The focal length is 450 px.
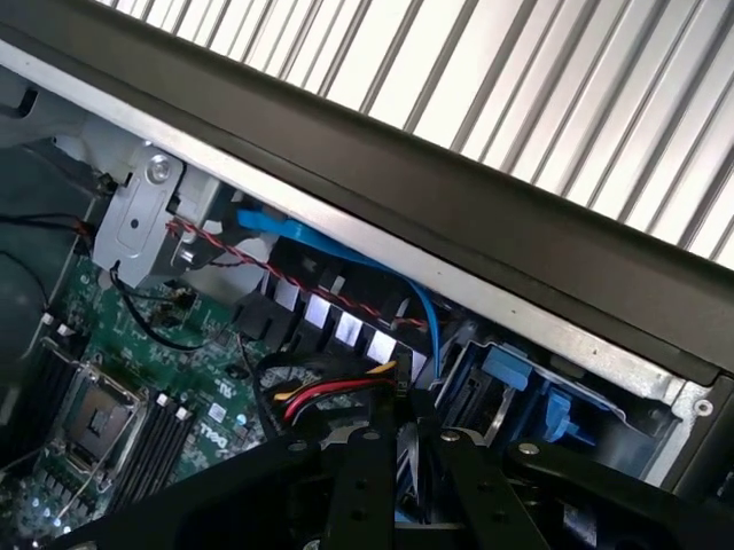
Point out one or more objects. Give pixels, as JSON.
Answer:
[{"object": "blue data cable", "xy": [299, 235]}]

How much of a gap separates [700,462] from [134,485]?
39.6cm

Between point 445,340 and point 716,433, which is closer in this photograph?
point 716,433

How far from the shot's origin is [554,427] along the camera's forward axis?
0.569 feet

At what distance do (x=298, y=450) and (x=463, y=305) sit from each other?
82mm

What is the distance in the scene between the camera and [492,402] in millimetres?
171

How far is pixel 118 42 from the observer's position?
203mm

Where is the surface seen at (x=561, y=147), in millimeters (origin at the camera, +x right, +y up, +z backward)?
(137, 93, -315)

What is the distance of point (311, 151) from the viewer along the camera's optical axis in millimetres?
173

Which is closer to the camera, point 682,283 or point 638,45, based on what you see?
point 682,283

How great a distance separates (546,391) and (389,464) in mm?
119

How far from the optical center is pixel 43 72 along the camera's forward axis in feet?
0.71

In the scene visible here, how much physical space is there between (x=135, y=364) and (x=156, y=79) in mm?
267

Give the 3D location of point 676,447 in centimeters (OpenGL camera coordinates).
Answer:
(9.6, -5.2, -13.8)

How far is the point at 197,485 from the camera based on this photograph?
0.08m

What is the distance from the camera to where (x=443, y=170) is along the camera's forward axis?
16.0 cm

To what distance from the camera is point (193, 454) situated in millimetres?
362

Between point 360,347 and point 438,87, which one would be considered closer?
point 360,347
